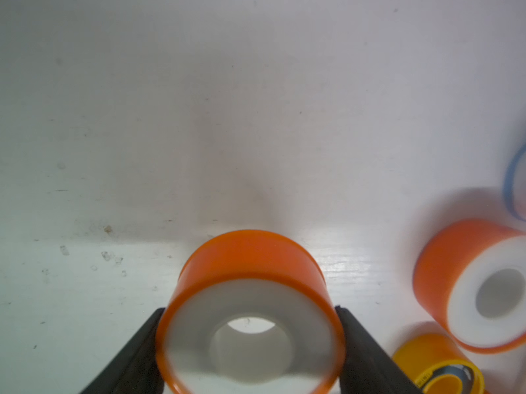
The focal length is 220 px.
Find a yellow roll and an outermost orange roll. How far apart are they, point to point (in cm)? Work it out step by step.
Yellow roll: pixel (431, 360), depth ≈ 14.2 cm
Outermost orange roll: pixel (472, 293), depth ≈ 12.3 cm
Difference in the image plane ≈ 4.9 cm
Depth difference = 14.2 - 12.3 = 1.9 cm
Distance = √(difference in the image plane² + depth difference²) = √(4.9² + 1.9²) = 5.3 cm
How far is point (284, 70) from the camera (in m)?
0.110
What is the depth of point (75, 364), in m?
0.140
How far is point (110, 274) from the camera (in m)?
0.129
